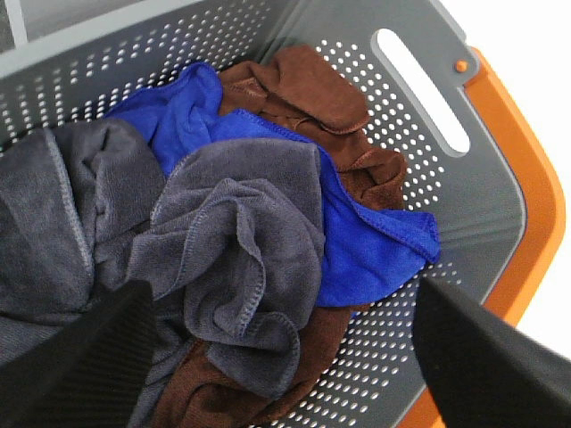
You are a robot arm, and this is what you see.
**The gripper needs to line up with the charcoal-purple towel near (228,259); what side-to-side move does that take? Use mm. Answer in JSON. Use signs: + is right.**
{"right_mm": -34}

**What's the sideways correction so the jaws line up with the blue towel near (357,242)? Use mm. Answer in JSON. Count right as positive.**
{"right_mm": 63}

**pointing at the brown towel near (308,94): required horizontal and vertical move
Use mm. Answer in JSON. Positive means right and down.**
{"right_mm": 25, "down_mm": -20}

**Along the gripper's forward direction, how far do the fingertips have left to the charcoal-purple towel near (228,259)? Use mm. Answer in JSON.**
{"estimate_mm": 153}

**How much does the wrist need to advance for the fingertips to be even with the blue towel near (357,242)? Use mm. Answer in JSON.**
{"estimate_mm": 219}

